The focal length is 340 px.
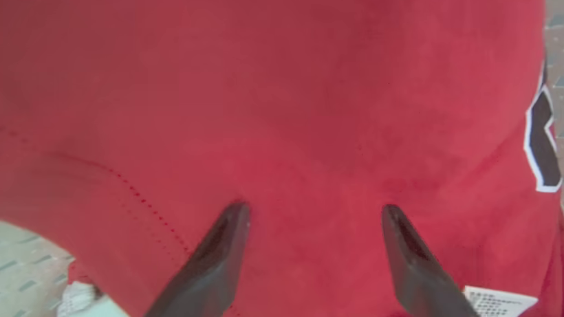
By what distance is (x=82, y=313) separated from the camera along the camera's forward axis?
132 mm

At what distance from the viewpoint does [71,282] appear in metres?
0.15

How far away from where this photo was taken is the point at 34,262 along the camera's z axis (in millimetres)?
133

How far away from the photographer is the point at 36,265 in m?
0.13

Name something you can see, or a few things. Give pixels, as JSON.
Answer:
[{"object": "red cloth", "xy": [284, 78]}, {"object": "white tag", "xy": [498, 304]}]

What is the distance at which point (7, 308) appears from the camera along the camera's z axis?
129 millimetres
